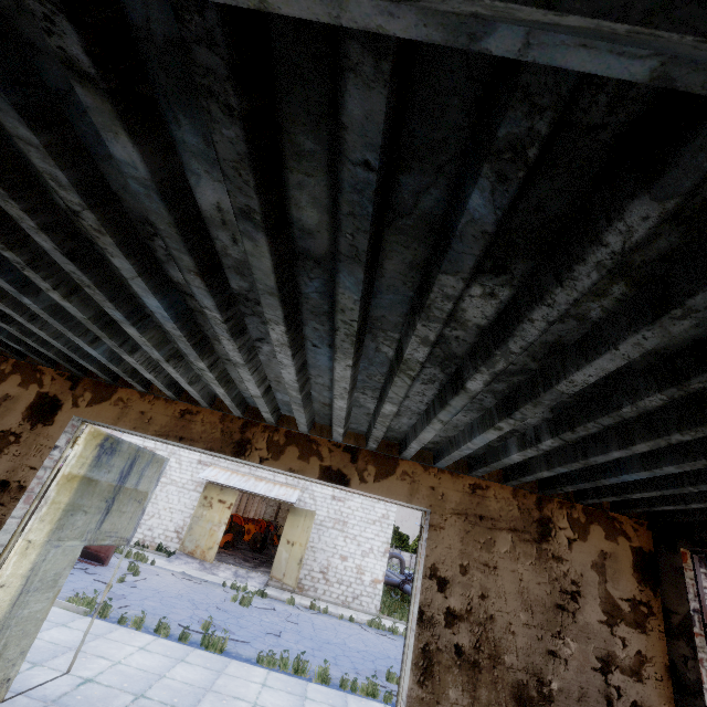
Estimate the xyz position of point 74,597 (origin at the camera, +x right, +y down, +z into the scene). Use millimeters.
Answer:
(-8193, 7154, 10383)

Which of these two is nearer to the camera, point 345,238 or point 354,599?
point 345,238

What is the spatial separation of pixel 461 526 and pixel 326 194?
492 cm

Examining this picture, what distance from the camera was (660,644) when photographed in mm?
4539

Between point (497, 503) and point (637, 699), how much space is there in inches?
101

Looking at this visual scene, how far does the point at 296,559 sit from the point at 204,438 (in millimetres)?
17325

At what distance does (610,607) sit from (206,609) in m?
13.1

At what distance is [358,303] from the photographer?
2.14 meters

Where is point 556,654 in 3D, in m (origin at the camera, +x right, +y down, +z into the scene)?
(2.54, 3.77, 4.43)

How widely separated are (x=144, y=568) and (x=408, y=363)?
18902 mm

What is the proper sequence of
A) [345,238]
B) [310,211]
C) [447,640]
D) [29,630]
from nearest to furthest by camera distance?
1. [345,238]
2. [310,211]
3. [447,640]
4. [29,630]

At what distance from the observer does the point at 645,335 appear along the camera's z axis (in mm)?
1792

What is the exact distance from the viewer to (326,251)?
6.73ft

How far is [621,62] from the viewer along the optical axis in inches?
29.3

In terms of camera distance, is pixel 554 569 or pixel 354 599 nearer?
pixel 554 569

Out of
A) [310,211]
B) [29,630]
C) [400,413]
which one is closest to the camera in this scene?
[310,211]

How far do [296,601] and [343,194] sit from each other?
21.2m

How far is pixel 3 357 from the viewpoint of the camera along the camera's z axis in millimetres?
5762

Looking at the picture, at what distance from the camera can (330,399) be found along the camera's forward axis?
430 centimetres

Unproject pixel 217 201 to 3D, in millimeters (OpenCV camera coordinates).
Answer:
(-739, -823, 1915)

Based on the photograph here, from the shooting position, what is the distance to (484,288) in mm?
2012

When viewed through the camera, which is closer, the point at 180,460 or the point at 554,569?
the point at 554,569

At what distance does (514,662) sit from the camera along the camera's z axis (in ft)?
14.3
